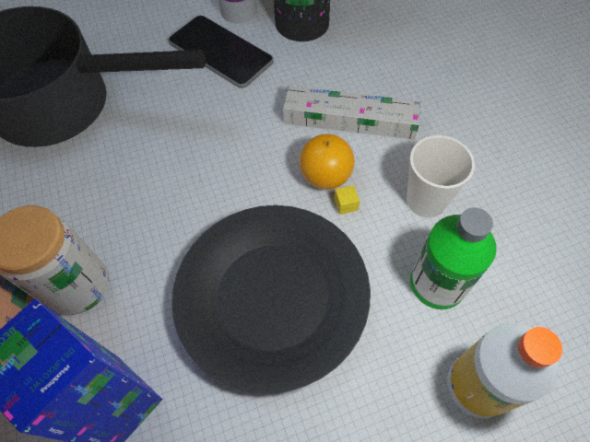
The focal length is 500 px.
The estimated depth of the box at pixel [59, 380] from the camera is 358 millimetres.
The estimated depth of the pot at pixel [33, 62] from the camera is 765 millimetres.
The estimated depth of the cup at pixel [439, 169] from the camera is 622 millimetres.
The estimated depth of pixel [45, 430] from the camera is 370 millimetres.
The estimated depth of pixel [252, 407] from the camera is 527 millimetres.
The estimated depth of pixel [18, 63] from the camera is 755 millimetres.
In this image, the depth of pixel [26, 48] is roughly 743 millimetres.
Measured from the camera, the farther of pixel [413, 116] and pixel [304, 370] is pixel [413, 116].
